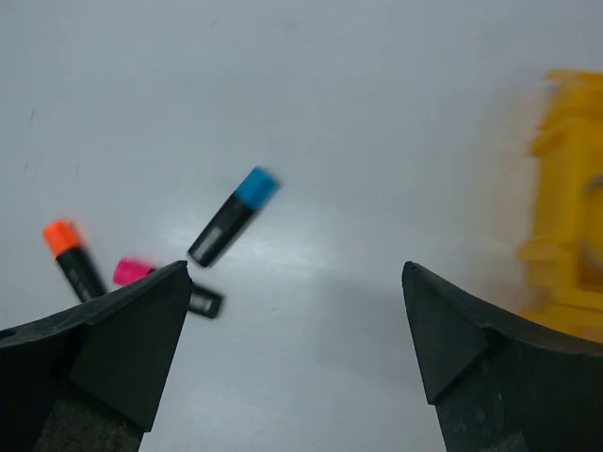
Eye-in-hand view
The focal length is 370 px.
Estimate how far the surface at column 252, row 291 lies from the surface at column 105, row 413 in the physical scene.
0.252 meters
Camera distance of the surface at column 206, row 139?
0.369 meters
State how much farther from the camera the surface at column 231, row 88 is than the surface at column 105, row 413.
0.283 meters
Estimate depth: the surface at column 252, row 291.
0.340 meters
